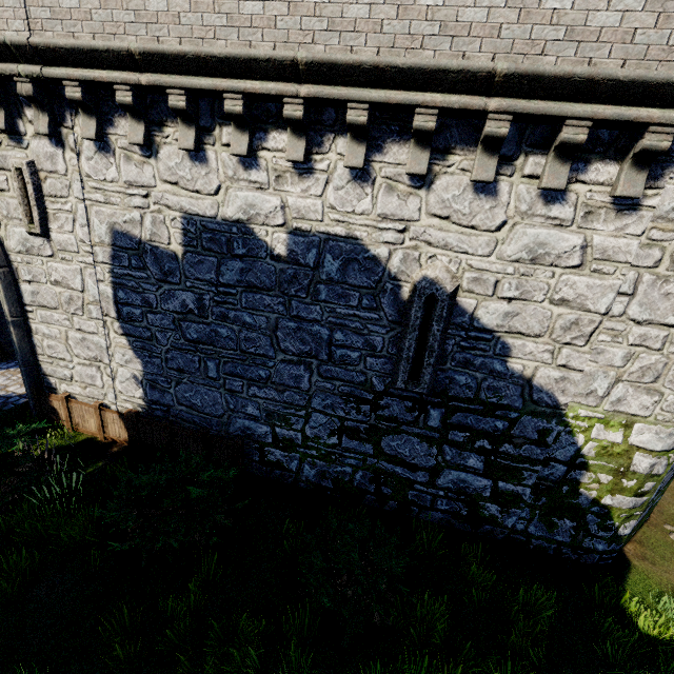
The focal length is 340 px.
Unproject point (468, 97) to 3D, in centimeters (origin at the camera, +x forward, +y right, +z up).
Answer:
(462, 180, 329)

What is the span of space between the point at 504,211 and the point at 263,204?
4.10m

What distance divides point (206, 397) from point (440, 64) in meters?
7.63

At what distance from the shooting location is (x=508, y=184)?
5.22 metres

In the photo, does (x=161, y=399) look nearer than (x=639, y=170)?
No

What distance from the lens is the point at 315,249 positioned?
6.22 meters

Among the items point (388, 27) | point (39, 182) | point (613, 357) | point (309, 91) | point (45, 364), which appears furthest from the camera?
point (45, 364)

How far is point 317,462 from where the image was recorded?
7.99 meters

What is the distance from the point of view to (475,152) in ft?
16.9

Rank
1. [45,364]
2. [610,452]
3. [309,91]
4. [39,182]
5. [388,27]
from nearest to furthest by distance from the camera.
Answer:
[388,27] < [309,91] < [610,452] < [39,182] < [45,364]

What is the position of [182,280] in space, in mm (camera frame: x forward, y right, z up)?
(7062, -3233, 1181)

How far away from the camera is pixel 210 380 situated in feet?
25.7

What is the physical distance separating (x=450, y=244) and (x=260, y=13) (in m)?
4.33

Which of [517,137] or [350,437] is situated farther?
[350,437]

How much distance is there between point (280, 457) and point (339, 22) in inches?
322

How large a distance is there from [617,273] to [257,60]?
20.9 feet

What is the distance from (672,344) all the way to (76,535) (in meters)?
11.1

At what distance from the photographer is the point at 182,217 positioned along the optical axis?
6570 millimetres

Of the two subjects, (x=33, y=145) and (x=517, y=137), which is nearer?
(x=517, y=137)

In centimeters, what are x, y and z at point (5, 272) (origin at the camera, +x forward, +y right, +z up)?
(782, -768, 150)

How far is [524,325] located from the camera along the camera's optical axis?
5895mm

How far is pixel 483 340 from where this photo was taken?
20.1ft

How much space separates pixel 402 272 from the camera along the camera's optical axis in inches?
237
